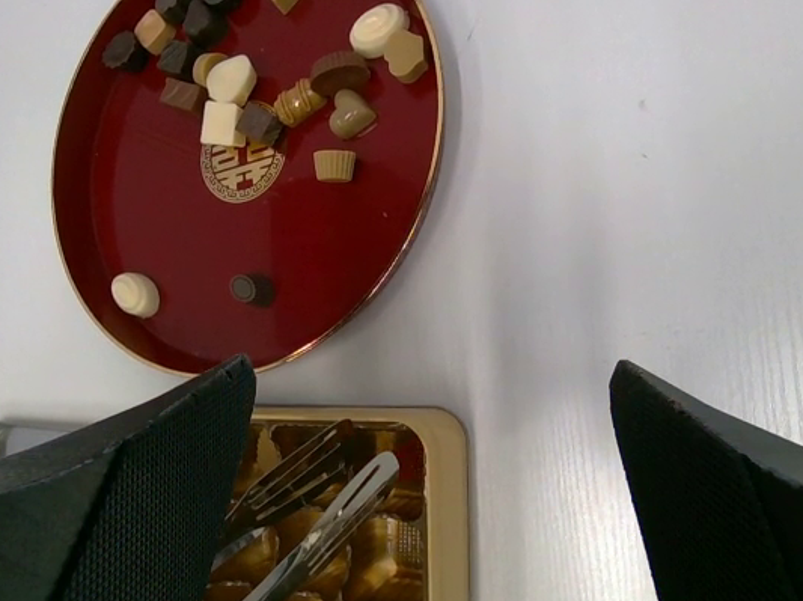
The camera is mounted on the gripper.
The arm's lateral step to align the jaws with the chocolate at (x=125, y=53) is 0.22 meters left.
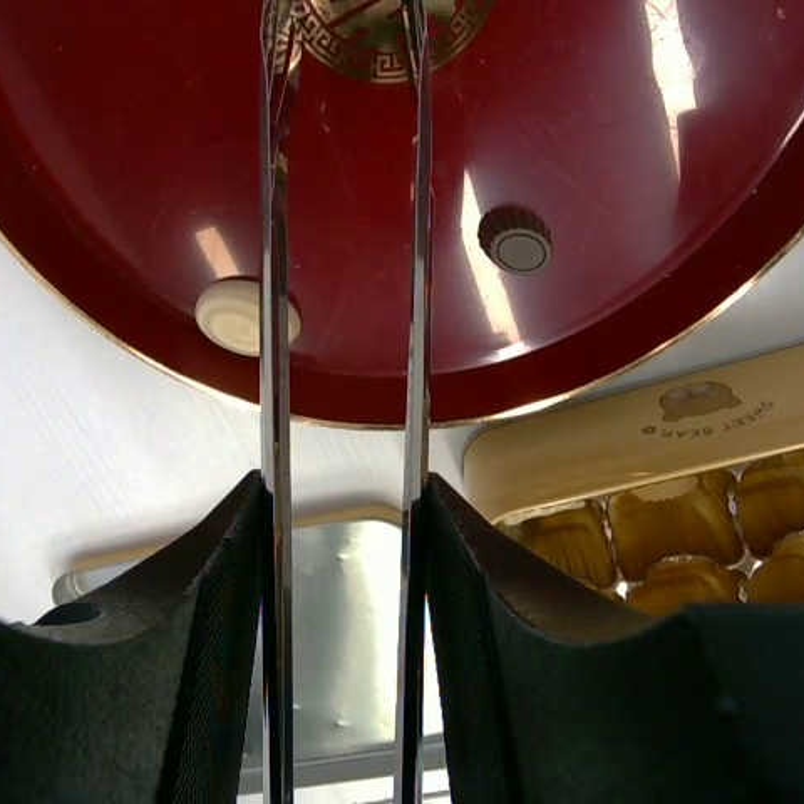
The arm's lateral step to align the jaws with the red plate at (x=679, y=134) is 0.11 meters right.
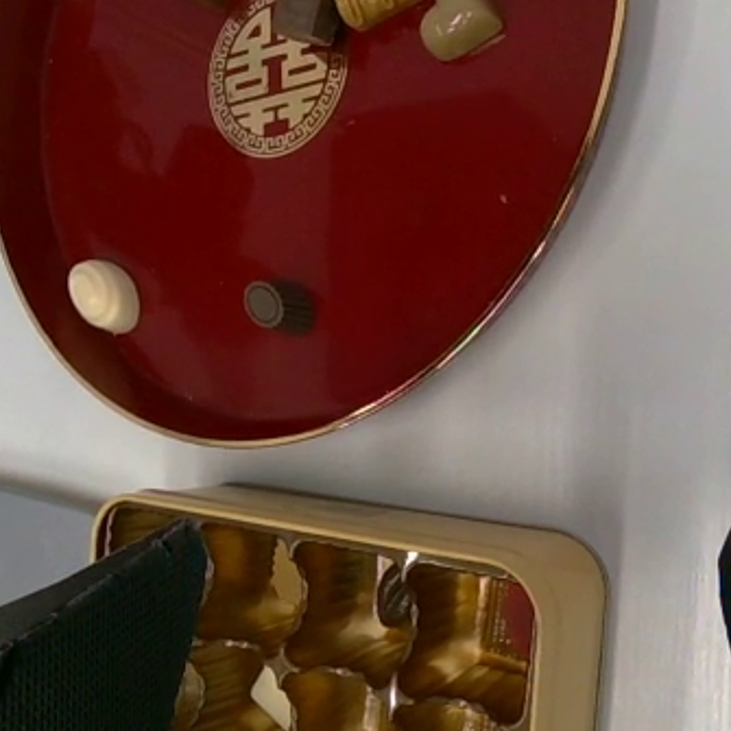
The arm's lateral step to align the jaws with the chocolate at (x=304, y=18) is 0.06 meters left.
